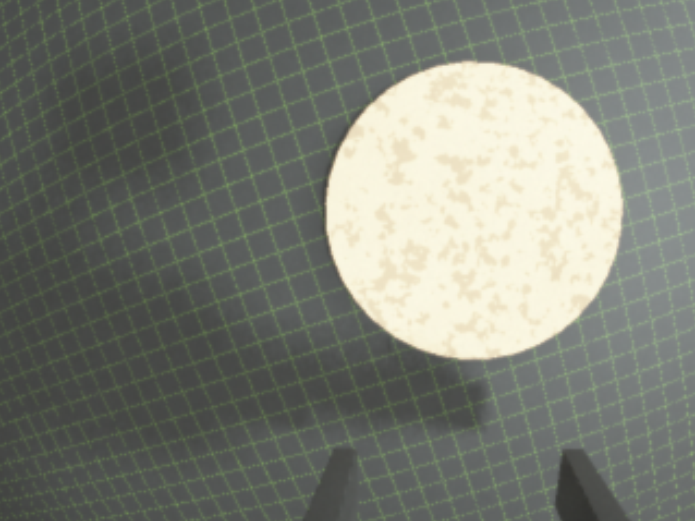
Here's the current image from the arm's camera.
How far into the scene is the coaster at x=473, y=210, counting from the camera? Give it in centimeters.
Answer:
15.3 cm
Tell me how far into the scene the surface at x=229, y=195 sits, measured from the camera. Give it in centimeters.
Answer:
16.4 cm
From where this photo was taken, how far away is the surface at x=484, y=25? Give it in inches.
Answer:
5.8 in
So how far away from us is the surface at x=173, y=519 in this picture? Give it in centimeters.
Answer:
18.6 cm
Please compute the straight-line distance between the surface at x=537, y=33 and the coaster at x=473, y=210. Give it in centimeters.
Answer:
5.7 cm
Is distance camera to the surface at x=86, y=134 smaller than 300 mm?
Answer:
yes
